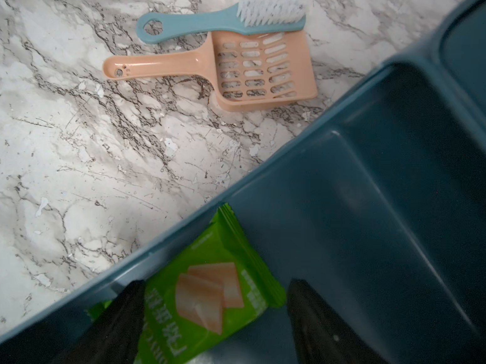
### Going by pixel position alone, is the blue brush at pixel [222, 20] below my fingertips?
No.

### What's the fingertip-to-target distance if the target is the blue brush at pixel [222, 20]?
8.5 inches.

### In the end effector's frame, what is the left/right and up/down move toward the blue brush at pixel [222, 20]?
Right: 0.3 inches, up: 4.8 inches.

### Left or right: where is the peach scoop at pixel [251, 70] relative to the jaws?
Right.

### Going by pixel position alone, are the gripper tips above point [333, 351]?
Yes.

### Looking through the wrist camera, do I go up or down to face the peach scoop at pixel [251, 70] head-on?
Up.

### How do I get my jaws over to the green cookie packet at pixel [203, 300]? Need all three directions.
Left: 0.2 inches, down: 0.2 inches, forward: 0.0 inches.

